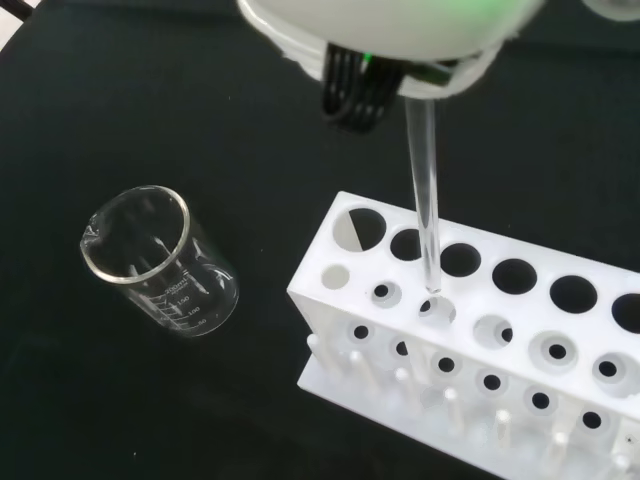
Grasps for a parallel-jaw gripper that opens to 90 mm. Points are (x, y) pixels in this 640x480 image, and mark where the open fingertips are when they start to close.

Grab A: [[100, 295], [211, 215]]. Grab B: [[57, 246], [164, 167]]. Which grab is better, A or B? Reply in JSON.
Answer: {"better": "A", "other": "misses"}

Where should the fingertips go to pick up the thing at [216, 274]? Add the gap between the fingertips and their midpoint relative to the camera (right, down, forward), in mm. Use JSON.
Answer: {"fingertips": [[100, 301], [209, 209]], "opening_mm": 90, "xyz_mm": [-108, 9, 398]}

